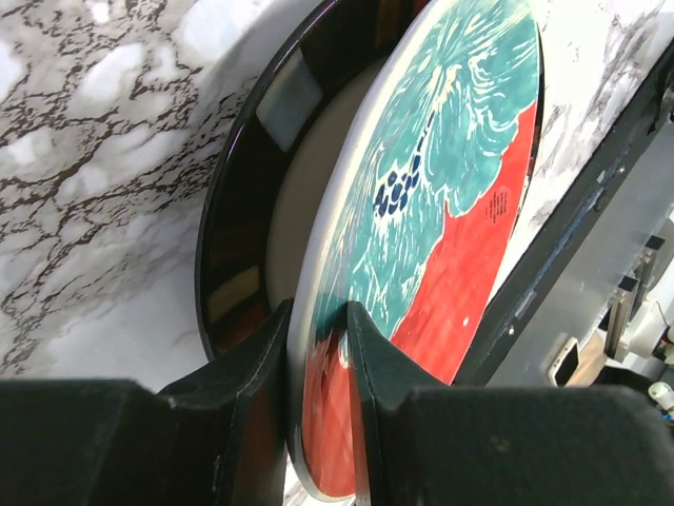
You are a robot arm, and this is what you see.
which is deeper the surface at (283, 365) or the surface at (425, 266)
The surface at (425, 266).
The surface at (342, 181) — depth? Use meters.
0.107 m.
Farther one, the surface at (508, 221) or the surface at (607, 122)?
The surface at (607, 122).
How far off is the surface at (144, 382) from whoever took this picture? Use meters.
0.159 m.
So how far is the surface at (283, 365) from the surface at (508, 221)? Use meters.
0.198 m.
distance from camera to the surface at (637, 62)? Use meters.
0.391 m.
